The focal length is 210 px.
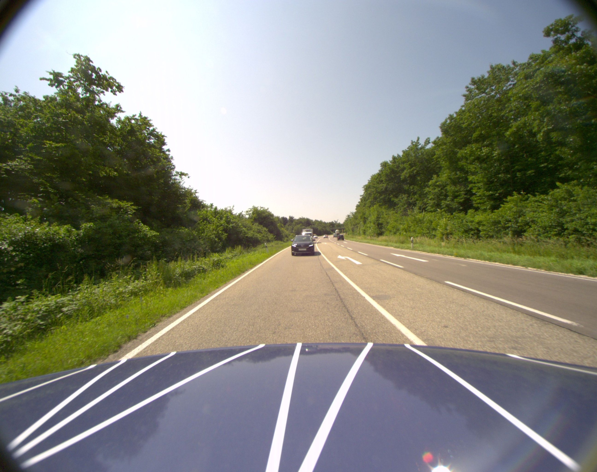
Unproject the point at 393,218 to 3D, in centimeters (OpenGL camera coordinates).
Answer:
(1848, 397, -4140)

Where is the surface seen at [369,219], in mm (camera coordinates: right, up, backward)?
(15541, 4055, -46506)

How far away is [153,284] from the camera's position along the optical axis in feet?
24.2

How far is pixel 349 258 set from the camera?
14.4 m

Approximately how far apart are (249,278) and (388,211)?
47531 mm

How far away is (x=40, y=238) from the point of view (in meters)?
6.41

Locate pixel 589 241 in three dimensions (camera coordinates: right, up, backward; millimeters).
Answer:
(11669, -146, -8434)

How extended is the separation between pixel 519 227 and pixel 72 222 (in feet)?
80.6

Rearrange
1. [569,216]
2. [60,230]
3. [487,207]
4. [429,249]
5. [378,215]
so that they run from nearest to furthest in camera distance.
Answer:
[60,230]
[569,216]
[429,249]
[487,207]
[378,215]

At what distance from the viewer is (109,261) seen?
28.1 ft

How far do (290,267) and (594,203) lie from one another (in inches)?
570

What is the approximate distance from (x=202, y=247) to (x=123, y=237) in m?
6.47

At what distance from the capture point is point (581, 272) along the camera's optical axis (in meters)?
6.80

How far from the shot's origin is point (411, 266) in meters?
10.2

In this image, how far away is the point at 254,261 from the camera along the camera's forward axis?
13.7m

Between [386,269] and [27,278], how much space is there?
41.0 feet

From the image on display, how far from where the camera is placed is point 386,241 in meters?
30.9

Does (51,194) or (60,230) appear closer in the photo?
(60,230)

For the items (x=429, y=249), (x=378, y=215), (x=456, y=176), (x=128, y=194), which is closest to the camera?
(x=128, y=194)

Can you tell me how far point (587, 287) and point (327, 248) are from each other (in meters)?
20.1

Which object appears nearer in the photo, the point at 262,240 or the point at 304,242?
the point at 304,242

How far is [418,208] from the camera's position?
136 ft

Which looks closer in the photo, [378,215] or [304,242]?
[304,242]
